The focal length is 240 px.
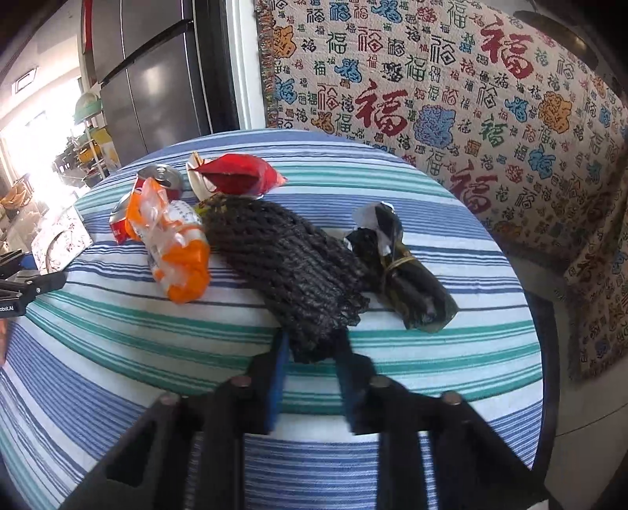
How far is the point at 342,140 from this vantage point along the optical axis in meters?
0.325

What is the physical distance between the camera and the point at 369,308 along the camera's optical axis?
148 millimetres

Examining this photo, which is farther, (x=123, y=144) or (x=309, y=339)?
(x=123, y=144)

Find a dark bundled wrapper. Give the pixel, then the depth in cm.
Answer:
(408, 278), 12.8 cm

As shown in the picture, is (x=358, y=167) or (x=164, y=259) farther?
(x=358, y=167)

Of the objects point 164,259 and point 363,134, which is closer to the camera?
point 164,259

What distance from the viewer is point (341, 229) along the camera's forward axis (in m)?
0.195

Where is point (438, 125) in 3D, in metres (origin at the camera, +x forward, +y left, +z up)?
(0.382, -0.268, 0.301)

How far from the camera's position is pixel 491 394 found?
0.103m

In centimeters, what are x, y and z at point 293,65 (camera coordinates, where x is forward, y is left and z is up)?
(40.1, 3.3, 46.5)

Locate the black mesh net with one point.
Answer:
[290, 263]

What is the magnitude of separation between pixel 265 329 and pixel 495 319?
0.531 ft

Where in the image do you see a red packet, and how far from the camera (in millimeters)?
[239, 172], 137 millimeters

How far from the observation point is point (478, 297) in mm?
149

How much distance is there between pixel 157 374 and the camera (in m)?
0.118

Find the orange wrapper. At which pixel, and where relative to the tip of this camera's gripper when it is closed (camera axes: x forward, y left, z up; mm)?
(172, 251), offset (5, 85, 49)

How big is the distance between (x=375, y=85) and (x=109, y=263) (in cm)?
53.8

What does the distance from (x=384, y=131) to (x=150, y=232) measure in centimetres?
49.8

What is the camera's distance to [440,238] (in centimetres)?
18.9

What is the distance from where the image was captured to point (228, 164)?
13.6cm

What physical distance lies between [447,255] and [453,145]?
38.6 cm
